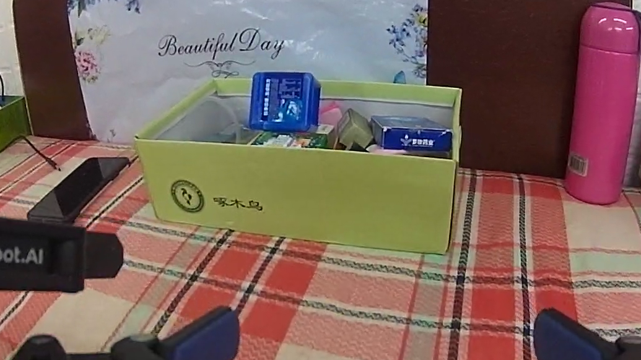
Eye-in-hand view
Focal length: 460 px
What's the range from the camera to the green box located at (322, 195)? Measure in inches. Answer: Close to 14.1 in.
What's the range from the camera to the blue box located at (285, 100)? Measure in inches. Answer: Close to 15.7 in.
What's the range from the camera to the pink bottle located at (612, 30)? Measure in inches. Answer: Close to 14.4 in.
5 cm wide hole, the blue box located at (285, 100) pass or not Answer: no
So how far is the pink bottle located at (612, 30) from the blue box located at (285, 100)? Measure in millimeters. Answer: Close to 307 mm.
